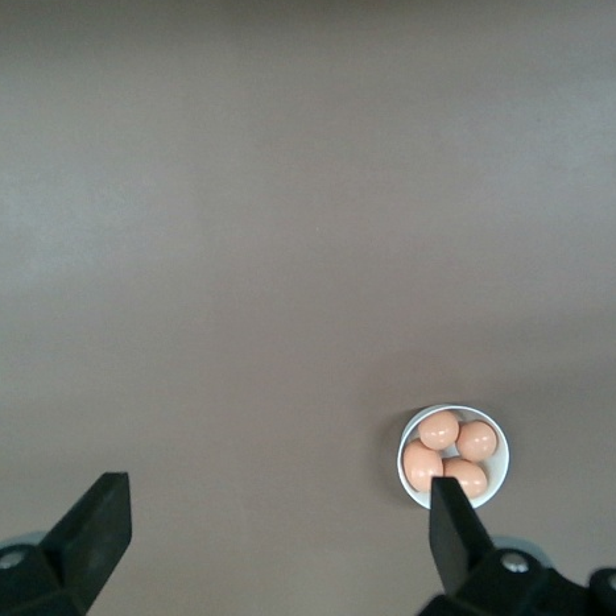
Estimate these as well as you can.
depth of the egg located at x=422, y=463
Use metres.
Answer: Around 0.531 meters.
Figure out the distance from the fingertips to the white bowl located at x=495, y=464. Use metres.
Answer: 0.440 meters in a straight line.
gripper has to go right for the egg located at x=422, y=463? True or false?
Answer: true
